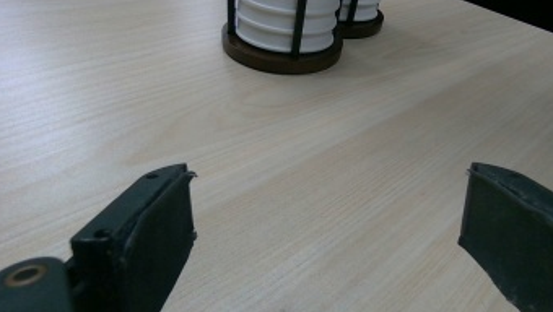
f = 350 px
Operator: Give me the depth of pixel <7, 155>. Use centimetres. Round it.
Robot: That's 20 centimetres.
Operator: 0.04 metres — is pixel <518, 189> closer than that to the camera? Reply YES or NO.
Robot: NO
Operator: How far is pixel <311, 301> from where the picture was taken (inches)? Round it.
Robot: 6 inches, roughly.
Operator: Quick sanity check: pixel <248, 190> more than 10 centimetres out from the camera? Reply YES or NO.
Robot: YES
